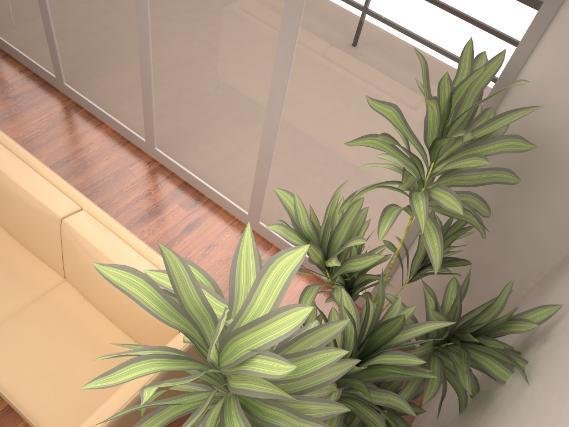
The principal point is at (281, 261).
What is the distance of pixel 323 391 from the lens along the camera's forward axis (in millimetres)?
1352

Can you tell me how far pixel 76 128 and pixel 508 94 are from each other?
10.5 feet

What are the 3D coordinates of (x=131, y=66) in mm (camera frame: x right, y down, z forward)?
(-1003, -1307, 3293)

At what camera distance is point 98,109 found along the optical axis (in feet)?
12.7

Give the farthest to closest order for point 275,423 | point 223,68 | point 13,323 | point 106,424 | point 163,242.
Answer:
point 163,242 → point 223,68 → point 13,323 → point 106,424 → point 275,423

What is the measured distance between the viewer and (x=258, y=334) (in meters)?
0.90

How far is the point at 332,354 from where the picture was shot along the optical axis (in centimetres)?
95

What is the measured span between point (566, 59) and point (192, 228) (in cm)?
245

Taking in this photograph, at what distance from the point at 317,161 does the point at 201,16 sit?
0.99 m

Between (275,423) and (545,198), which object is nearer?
(275,423)

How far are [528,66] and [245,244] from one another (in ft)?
4.69

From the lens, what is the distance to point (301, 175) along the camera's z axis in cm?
292

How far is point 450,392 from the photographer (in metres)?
2.50

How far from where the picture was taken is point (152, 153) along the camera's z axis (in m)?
3.78

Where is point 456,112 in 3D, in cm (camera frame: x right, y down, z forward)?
(59, -50, 164)

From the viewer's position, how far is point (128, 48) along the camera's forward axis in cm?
320

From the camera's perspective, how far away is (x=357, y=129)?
97.0 inches

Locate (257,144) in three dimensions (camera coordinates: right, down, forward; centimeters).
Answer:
(-14, -71, 299)

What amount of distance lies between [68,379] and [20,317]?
1.46ft

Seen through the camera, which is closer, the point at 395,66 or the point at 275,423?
the point at 275,423

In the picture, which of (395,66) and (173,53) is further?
(173,53)

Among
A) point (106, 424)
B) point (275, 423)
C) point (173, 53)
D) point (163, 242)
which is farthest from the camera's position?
point (163, 242)

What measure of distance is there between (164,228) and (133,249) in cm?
114
